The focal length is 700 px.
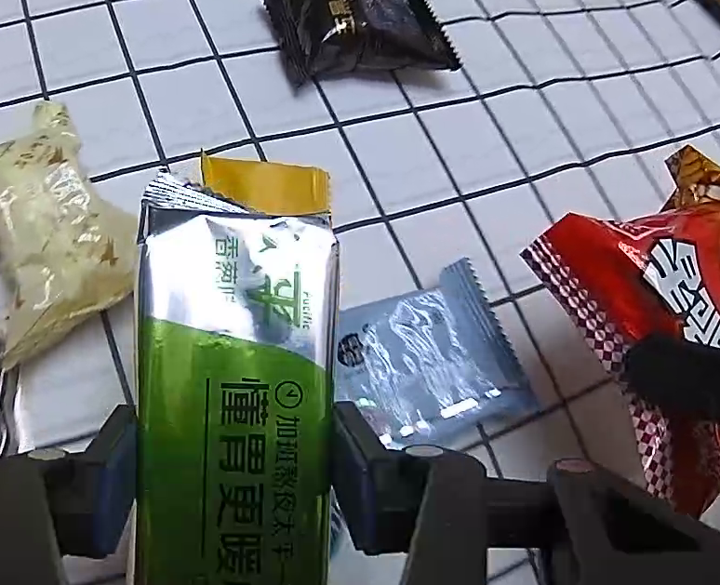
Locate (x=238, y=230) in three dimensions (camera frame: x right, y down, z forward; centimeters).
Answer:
(-2.6, -1.3, 14.7)

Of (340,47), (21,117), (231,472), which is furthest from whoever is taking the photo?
(340,47)

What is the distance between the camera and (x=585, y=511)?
0.085 metres

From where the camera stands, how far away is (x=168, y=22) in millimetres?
286

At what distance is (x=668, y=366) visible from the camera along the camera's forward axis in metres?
0.168

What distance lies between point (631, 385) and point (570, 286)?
3.3 cm

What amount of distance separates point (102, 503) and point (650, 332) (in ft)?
0.472

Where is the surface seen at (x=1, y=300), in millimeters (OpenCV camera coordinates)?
(-122, 4, 217)

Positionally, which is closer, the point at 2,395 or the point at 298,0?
the point at 2,395

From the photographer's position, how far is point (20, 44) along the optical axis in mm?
261

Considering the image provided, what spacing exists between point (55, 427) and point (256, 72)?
6.69 inches

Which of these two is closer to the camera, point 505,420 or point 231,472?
point 231,472

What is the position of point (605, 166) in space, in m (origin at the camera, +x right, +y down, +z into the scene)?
(0.121, -0.059, 0.323)

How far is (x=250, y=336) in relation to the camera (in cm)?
14.5

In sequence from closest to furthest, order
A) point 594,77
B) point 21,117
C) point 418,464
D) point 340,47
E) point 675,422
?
point 418,464
point 675,422
point 21,117
point 340,47
point 594,77

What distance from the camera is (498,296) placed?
0.274m

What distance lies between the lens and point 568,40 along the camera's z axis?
35.7 cm

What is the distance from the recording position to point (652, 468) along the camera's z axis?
180 mm

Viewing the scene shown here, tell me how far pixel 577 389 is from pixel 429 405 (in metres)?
0.076

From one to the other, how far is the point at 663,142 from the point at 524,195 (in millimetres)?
110

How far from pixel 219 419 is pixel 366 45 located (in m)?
0.195

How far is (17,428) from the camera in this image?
0.201 meters
